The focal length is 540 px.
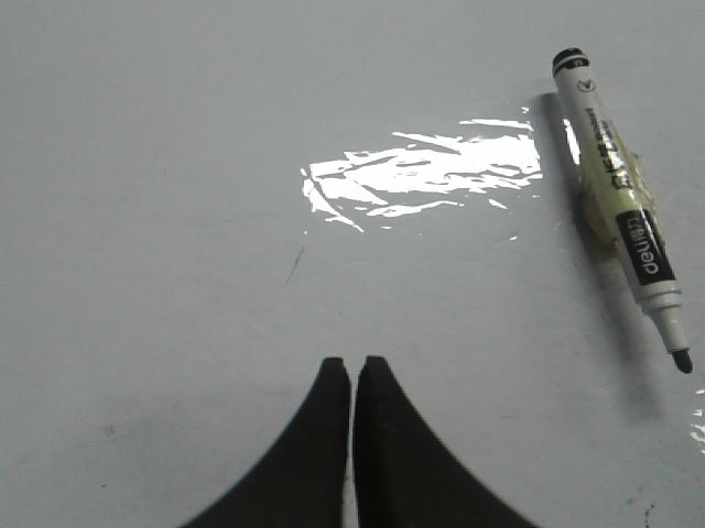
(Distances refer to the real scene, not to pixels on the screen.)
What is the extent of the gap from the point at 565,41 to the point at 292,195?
15.4cm

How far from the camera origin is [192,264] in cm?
21.4

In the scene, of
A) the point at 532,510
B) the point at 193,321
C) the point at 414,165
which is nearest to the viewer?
the point at 532,510

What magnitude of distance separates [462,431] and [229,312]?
0.315 ft

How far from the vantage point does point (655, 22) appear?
0.893 feet

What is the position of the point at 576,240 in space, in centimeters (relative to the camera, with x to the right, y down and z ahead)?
(9.2, -0.1, 22.5)

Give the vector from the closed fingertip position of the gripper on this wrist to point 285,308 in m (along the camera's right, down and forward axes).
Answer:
(-0.026, -0.007, 0.093)

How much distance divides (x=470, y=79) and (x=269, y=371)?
15.9 cm

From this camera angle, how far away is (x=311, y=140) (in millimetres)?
238

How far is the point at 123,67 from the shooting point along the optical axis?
24.7 centimetres

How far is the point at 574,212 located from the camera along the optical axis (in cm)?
23.0

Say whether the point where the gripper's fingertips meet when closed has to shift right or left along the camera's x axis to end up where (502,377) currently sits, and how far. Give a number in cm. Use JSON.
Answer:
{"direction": "right", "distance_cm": 5.6}

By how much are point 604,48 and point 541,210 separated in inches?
3.79

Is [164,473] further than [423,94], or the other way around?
[423,94]

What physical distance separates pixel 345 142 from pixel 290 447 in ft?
0.577

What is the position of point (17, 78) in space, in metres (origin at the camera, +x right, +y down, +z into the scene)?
(-0.148, -0.072, 0.242)

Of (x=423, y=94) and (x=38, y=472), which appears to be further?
(x=423, y=94)

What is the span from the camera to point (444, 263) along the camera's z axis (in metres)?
0.219

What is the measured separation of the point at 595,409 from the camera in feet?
0.651

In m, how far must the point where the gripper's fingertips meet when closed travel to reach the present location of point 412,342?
0.093

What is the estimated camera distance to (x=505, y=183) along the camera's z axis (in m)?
0.234

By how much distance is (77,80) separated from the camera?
243 mm

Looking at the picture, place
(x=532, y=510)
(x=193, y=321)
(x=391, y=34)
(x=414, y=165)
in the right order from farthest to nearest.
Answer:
(x=391, y=34) → (x=414, y=165) → (x=193, y=321) → (x=532, y=510)

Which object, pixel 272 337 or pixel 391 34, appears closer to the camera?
pixel 272 337

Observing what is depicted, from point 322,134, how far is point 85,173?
0.100 m

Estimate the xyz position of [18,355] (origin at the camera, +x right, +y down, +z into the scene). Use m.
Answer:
(-0.122, 0.041, 0.199)

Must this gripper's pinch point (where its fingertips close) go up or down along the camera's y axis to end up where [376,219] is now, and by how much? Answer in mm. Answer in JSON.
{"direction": "up", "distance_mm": 42}
